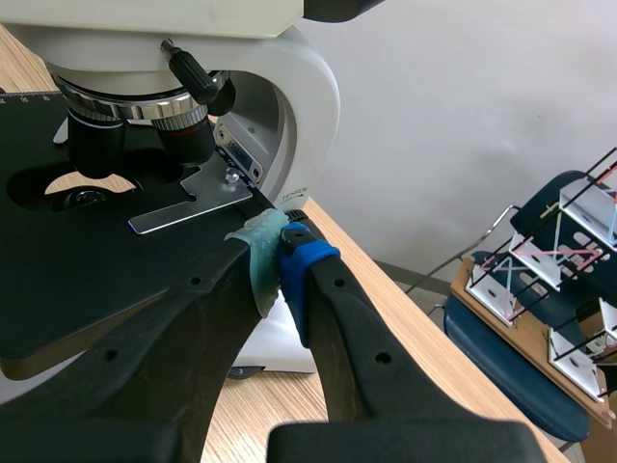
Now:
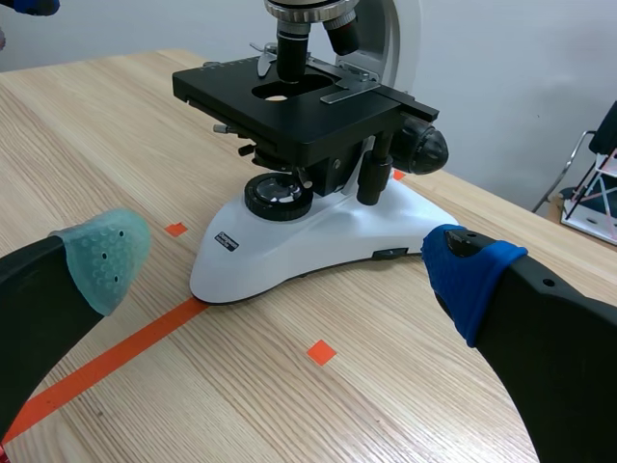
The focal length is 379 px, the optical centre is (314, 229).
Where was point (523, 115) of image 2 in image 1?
[462, 169]
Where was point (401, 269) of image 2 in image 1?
[250, 386]
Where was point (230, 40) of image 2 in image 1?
out of view
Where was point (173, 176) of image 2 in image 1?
out of view
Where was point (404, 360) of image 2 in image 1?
out of view
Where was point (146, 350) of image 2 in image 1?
out of view
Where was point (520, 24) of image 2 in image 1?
[484, 81]
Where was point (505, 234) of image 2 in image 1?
hidden
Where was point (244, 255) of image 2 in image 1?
out of view
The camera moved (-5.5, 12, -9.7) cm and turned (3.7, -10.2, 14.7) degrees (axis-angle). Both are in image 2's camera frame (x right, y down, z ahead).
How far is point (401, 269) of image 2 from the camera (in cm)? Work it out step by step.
Same point in image 1: (250, 386)
Lens distortion: small
With the camera's turn undone = (250, 386) rotated by (-3.7, 10.2, -14.7) degrees = (362, 417)
Shift in y = 417 - 269 = 148 px
Pixels from centre = 417 - 229 = 188 px
Depth = (focal length · move down - pixels from centre · move ahead) / shift = (379 · 12 - 188 · (-9.7)) / 148 = (4548 - (-1823.6)) / 148 = 6371.6 / 148 = 43.1 cm
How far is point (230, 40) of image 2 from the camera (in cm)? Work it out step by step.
Same point in image 1: out of view, so can't triangulate
Estimated depth ≈ 130.7 cm
